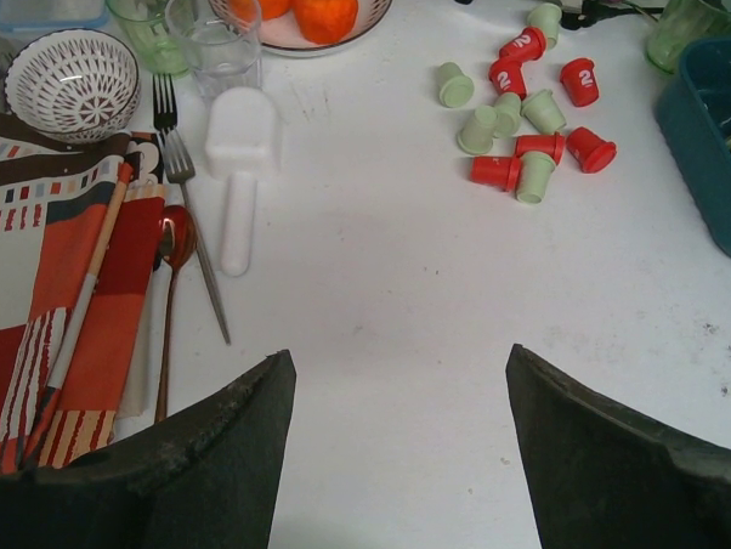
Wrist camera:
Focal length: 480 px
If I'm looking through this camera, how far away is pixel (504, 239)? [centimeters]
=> It's 45.2 centimeters away.
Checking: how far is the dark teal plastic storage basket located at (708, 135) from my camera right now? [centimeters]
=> I'd estimate 43.8 centimeters.
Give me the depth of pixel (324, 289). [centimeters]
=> The camera is 42.5 centimeters from pixel (324, 289).
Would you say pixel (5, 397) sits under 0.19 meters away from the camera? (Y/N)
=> N
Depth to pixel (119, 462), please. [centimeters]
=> Maybe 6.9 centimeters.
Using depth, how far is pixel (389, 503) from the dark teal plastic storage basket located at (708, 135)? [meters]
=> About 0.436 meters, straight-line.
